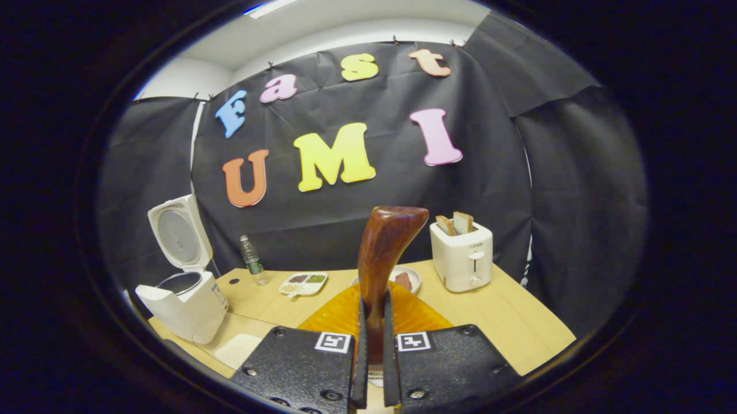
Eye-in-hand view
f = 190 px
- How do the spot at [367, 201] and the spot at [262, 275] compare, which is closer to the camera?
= spot at [262, 275]
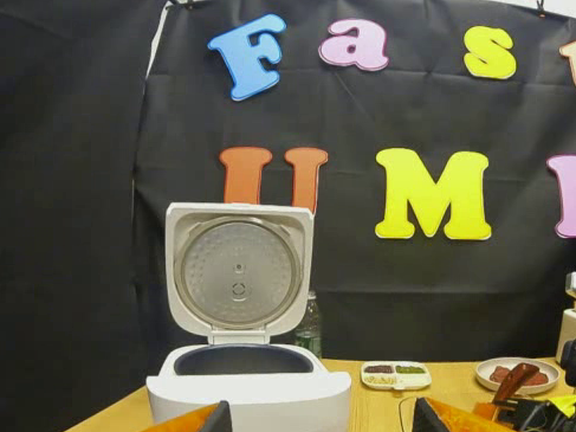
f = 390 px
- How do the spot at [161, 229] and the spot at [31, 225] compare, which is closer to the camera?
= spot at [31, 225]
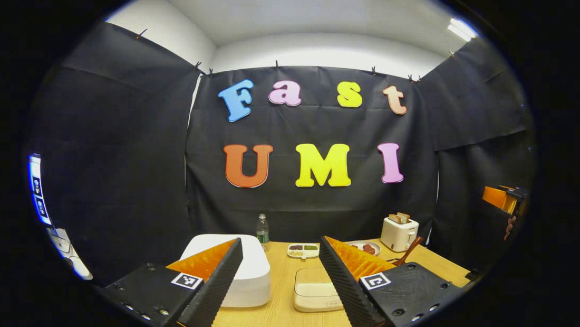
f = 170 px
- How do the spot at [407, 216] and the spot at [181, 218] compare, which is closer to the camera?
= spot at [407, 216]
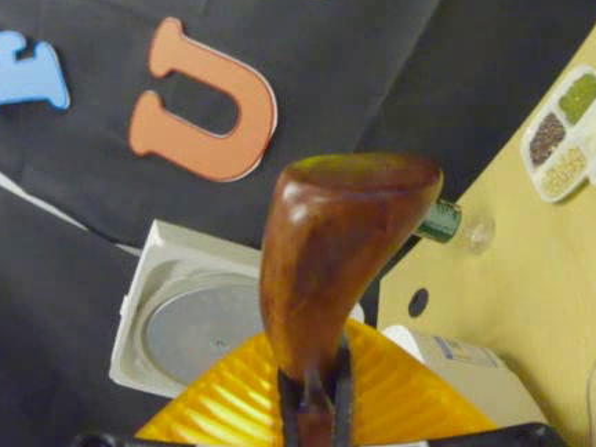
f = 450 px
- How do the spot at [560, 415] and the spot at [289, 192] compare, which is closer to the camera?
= spot at [289, 192]
